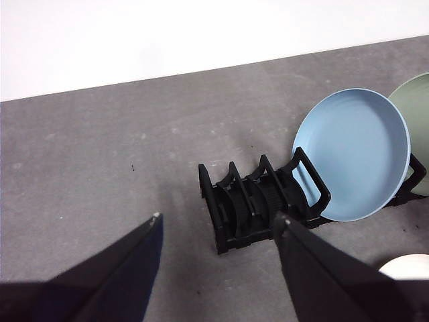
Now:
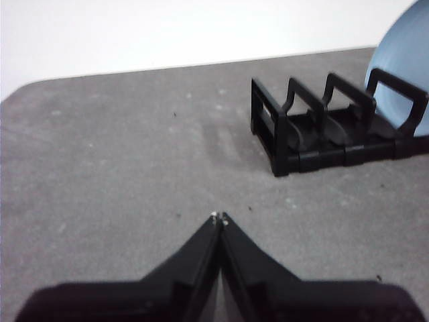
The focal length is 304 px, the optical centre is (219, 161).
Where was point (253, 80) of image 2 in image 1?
[199, 166]
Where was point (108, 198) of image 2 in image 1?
hidden
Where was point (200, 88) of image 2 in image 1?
[154, 123]
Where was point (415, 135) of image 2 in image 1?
[321, 215]
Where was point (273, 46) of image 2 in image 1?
[222, 57]
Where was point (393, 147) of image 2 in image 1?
[305, 222]
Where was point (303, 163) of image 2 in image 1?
[239, 242]
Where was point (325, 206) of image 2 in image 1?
[251, 287]
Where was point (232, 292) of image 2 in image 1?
on the gripper
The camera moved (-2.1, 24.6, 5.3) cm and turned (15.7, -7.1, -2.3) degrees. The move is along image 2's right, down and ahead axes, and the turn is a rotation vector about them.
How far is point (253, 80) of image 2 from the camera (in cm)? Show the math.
Same point in image 1: (199, 166)
Lens distortion: small
Corrected for the turn = (199, 166) rotated by (-15.7, 7.1, 2.3) degrees = (235, 252)
Shift in y = 252 - 80 = 172 px
Pixels from centre = 252 - 161 = 91 px
Depth = (focal length × move down - pixels from centre × move ahead) / shift = (304 × 24.6 - 91 × 5.3) / 172 = (7478.4 - 482.3) / 172 = 6996.1 / 172 = 40.7 cm
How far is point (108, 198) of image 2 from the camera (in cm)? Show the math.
Same point in image 1: hidden, so can't triangulate
Estimated depth ≈ 33.8 cm
